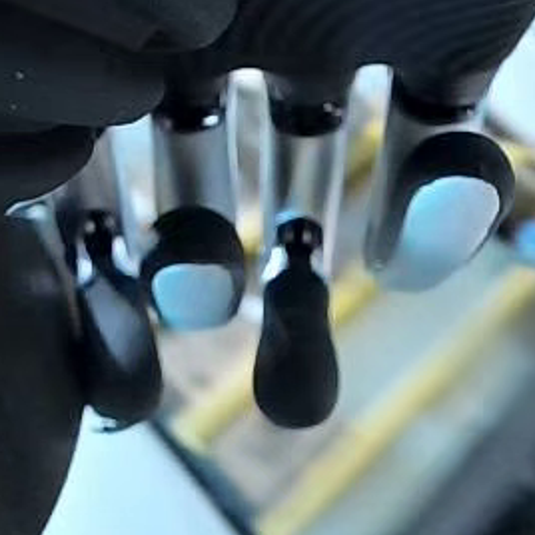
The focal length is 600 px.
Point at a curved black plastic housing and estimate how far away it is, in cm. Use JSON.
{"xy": [194, 266], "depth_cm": 11.3}
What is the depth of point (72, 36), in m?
0.062
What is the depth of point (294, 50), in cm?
9.0
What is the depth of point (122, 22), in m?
0.062
